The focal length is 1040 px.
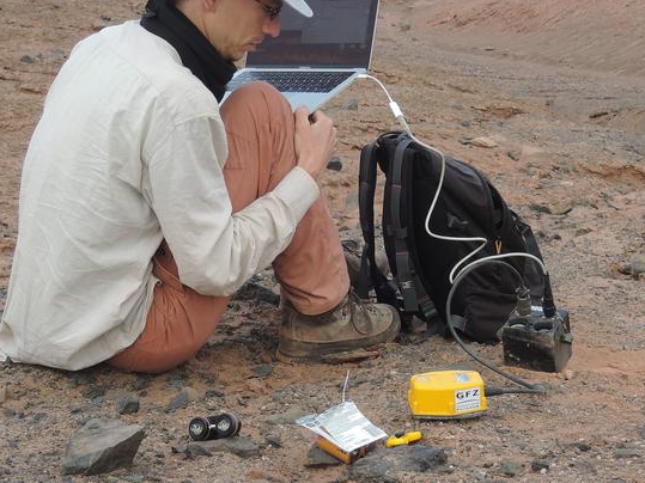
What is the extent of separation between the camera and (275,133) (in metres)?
3.22

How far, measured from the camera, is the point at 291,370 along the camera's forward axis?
361 cm

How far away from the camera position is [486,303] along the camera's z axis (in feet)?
12.1

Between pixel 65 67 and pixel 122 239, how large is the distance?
20.9 inches

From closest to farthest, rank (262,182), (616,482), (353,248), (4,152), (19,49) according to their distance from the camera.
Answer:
1. (616,482)
2. (262,182)
3. (353,248)
4. (4,152)
5. (19,49)

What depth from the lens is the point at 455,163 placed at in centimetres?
375

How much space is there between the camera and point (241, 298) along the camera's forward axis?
14.3ft

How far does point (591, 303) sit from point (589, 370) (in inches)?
40.1

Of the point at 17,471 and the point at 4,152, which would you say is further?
the point at 4,152

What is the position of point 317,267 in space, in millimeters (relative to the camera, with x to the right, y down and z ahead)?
(-16, 86, 3487)

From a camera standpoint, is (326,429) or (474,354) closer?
(326,429)

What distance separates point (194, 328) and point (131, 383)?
32 cm

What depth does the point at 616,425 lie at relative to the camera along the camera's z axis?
299 cm

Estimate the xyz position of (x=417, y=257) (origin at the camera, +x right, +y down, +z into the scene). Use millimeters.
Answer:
(345, 59, 3782)

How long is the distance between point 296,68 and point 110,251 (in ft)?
4.74

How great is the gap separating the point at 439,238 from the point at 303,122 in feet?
2.42

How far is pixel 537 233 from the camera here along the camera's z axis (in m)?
5.67

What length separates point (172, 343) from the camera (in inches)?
128

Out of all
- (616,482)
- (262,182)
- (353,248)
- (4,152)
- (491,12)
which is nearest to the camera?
(616,482)

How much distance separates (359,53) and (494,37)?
1424 centimetres

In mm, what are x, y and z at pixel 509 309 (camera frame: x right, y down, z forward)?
(670, 243, 3711)

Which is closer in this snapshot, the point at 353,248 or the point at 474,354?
the point at 474,354

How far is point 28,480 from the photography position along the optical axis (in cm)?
271
